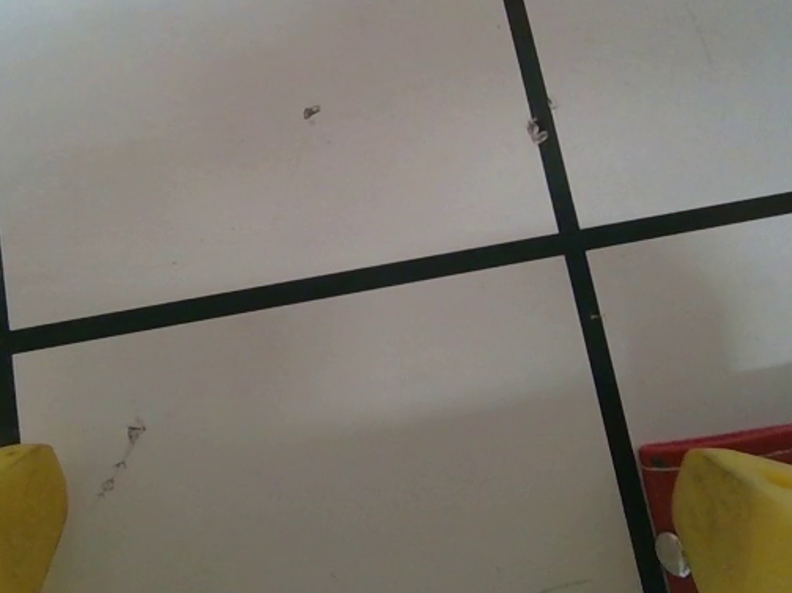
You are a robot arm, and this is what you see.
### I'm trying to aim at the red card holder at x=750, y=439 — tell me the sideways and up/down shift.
Shift 6.1 centimeters to the right and 0.1 centimeters up.

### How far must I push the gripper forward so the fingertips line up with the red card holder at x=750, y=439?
About 0.7 centimeters, forward only.

